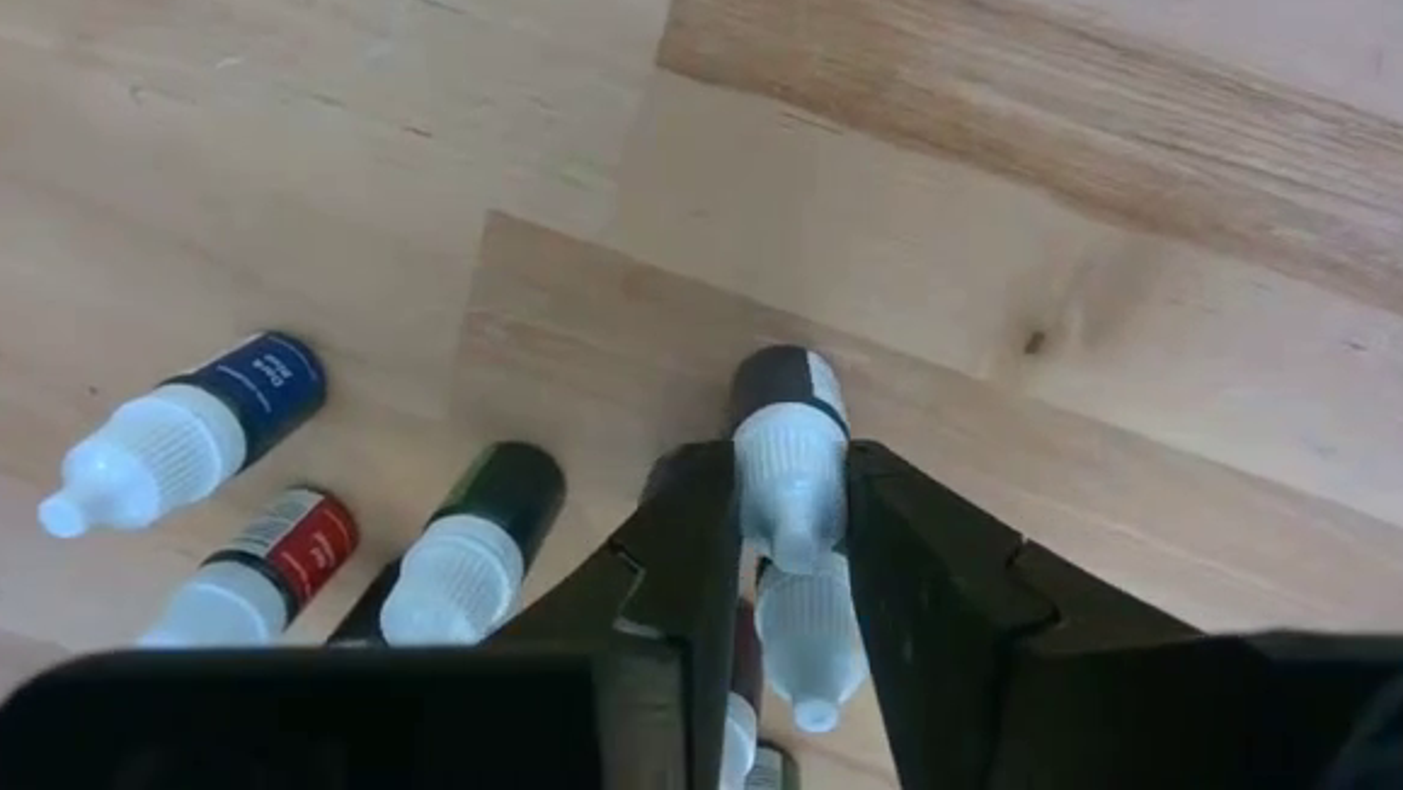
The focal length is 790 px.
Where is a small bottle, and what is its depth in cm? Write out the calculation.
Position in the image: (192, 430)
Edge pixels: (39, 520), (322, 364)
Size in the image = sqrt((322 - 39)^2 + (520 - 364)^2) = 323 px
Physical size: about 4.8 cm
Depth = focal length * physical size / size in the image = 790 * 4.8 / 323 = 11.7 cm
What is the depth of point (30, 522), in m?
0.166
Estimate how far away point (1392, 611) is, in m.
0.143
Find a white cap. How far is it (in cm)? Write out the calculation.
Position in the image: (451, 599)
Edge pixels: (401, 579), (522, 579)
Size in the image = 522 - 401 = 121 px
Physical size: about 1.8 cm
Depth = focal length * physical size / size in the image = 790 * 1.8 / 121 = 11.8 cm
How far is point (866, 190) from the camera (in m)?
0.125
